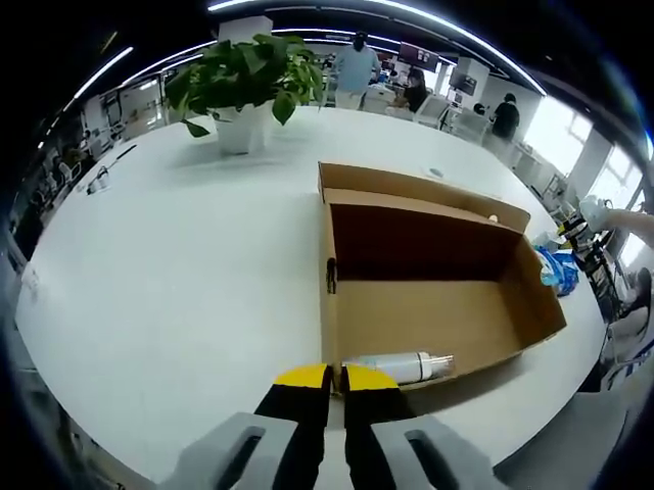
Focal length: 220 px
Input: Please tell me the depth of the white spray bottle seen at <402, 366> as seen from the camera. (in millimeters) Answer in a sentence.
Output: The camera sees the white spray bottle seen at <402, 366> at a depth of 167 mm.
Input: Tell me: point <331, 404> or the shoe box seen at <430, 277>, which is nearer the camera? Answer in a sentence.
Output: Of point <331, 404> and the shoe box seen at <430, 277>, the one in front from the camera's view is point <331, 404>.
Input: What margin of depth does point <498, 147> have over point <486, 172> (millimeters)? Answer in a sentence.
Output: The camera's distance to point <498, 147> is greater than its distance to point <486, 172> by 1567 mm.
Input: Along the viewing direction, how far away is the white table seen at <184, 277> (millimeters)? Answer in a sentence.
Output: From the look of it, the white table seen at <184, 277> is 222 mm from the camera.
